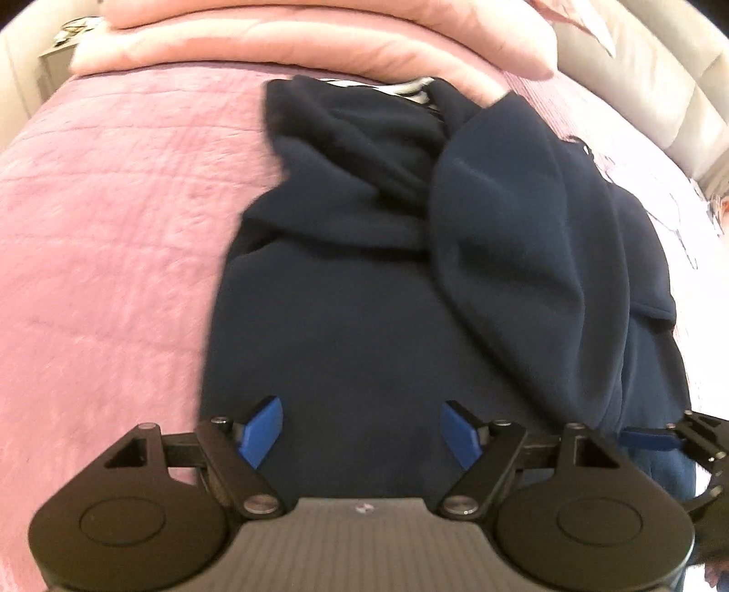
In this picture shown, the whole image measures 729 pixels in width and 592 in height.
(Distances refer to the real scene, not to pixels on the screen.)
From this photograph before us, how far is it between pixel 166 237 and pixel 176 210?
0.073ft

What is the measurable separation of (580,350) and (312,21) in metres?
0.42

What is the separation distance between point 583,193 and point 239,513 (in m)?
0.36

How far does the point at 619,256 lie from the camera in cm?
24.3

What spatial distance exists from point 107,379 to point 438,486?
0.20 metres

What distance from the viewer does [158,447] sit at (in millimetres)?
70

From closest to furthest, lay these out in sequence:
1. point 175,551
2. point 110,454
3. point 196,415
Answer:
1. point 175,551
2. point 110,454
3. point 196,415

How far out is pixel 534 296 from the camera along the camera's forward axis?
0.722 ft

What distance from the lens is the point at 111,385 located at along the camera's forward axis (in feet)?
0.48

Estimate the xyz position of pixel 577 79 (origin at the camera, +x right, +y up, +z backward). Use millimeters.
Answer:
(620, 669, -662)

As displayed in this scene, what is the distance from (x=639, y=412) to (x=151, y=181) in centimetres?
47.7

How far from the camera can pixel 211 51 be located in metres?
0.26

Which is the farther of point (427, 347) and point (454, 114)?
point (454, 114)

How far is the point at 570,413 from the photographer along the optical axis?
0.20m

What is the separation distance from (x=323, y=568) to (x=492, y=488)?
0.04 metres

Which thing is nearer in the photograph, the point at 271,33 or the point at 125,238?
the point at 125,238

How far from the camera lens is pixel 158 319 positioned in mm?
170

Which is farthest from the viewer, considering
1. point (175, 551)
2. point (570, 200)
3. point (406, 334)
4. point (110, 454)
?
point (570, 200)

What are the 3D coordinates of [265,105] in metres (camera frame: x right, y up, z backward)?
(-0.093, 0.182, -0.255)

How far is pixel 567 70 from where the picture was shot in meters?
0.65

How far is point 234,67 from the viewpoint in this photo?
0.918ft

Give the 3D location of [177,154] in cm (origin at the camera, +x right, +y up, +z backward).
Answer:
(-15.1, 12.0, -21.3)

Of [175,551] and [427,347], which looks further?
[427,347]
